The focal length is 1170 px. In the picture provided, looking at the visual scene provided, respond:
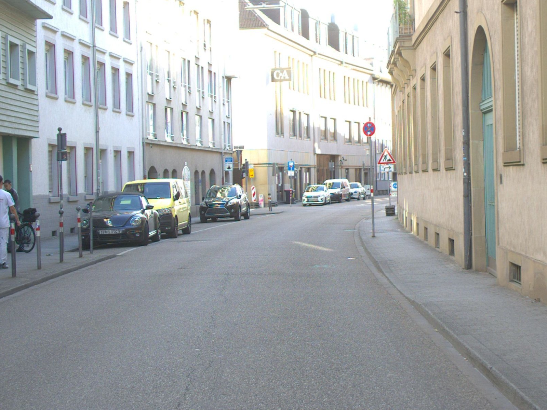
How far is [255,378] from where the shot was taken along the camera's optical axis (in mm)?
9384

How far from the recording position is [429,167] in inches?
1159

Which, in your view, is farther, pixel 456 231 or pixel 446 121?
pixel 446 121

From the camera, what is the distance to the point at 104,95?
41.3 m

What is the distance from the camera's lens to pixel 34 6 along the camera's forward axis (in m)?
31.3

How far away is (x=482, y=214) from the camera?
1951cm

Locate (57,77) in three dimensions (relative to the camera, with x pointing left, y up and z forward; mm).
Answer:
(6532, 3837, 35393)

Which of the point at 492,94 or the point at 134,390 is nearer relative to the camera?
the point at 134,390

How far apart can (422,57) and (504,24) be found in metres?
12.6

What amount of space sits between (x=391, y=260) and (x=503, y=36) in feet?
20.7

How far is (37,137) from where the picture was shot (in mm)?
33226

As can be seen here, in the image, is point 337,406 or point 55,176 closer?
point 337,406

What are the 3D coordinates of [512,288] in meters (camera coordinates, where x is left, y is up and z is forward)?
(-3.33, -1.15, 16.29)

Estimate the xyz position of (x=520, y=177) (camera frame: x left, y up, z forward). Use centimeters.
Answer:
(-331, 37, 1566)

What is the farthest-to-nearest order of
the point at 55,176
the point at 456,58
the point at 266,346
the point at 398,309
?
the point at 55,176
the point at 456,58
the point at 398,309
the point at 266,346

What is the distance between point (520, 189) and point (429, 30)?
12.2 m

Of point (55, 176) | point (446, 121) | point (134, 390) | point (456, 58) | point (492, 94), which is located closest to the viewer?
point (134, 390)

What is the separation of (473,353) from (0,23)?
20.5 m

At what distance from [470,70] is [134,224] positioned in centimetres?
1335

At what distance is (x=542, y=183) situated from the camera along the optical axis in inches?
552

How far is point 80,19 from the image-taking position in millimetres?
38458

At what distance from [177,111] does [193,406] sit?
46.8 meters

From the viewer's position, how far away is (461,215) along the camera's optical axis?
2194 cm
